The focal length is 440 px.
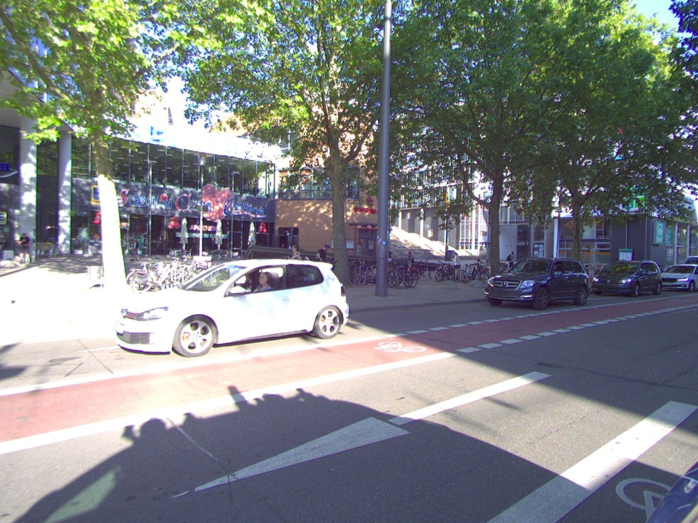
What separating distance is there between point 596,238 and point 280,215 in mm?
40161

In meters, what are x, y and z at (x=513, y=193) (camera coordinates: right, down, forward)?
(12.88, -5.08, 34.89)

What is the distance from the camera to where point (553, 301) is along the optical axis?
1589 centimetres

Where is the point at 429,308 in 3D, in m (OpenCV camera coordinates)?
(2.38, 1.33, 13.16)

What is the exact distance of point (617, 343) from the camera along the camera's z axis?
8.06 m

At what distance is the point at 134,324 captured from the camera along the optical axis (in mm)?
6558

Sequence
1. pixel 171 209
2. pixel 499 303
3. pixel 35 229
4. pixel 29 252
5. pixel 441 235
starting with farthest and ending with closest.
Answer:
pixel 441 235 → pixel 171 209 → pixel 35 229 → pixel 29 252 → pixel 499 303

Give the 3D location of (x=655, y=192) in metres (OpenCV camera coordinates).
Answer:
(24.69, -5.34, 36.13)

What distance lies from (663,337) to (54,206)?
39.0 m

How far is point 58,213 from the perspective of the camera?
33.5 m

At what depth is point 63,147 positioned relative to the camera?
33.5m

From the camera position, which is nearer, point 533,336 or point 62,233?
point 533,336

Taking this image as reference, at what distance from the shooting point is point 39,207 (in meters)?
33.0

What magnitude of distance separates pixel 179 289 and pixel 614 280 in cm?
1966

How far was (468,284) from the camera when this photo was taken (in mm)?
21689

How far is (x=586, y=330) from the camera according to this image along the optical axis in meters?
9.51

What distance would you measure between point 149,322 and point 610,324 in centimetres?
986

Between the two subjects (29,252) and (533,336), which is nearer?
(533,336)

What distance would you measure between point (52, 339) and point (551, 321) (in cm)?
1061

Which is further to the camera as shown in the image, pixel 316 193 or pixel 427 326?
pixel 316 193

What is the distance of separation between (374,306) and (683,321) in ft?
25.3

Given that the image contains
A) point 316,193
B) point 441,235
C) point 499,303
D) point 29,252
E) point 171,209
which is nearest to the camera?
point 499,303

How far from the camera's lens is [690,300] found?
1727cm
